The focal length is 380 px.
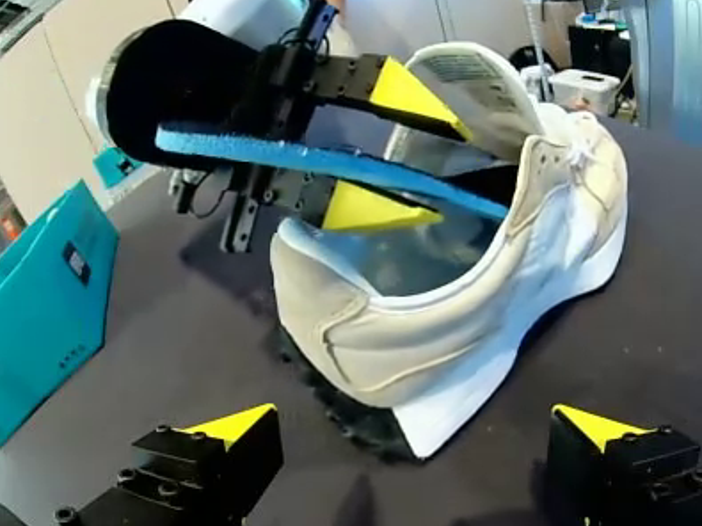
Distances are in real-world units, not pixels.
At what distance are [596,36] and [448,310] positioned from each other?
257.9 centimetres

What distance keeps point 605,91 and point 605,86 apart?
6.3 centimetres

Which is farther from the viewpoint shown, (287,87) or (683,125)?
(683,125)

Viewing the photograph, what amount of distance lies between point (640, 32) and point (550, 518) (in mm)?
805

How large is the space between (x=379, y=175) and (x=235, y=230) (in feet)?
0.307

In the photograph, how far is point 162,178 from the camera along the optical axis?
0.814 metres

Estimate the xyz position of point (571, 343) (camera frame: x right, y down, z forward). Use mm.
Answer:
(125, 47, 185)

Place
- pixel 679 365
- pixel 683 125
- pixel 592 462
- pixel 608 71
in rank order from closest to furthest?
pixel 592 462
pixel 679 365
pixel 683 125
pixel 608 71

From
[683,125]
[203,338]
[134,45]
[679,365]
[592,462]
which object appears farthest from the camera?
[683,125]

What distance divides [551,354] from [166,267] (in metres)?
0.434

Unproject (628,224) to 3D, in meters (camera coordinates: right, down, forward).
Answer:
(0.210, -0.031, 0.230)

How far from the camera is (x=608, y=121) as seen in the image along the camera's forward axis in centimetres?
34.8

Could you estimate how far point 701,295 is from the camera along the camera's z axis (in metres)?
0.162

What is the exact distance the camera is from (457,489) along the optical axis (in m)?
0.153

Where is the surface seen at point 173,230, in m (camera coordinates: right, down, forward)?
(-0.271, -0.049, 0.525)

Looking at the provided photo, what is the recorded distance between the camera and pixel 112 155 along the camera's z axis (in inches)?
52.41

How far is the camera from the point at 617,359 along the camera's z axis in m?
0.165

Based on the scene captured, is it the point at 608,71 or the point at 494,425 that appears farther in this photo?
the point at 608,71

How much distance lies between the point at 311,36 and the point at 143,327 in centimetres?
33.5

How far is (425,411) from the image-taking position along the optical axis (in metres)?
0.166

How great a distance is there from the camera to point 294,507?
173 millimetres

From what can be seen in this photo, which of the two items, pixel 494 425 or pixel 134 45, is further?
pixel 494 425

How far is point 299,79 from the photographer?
0.164 m
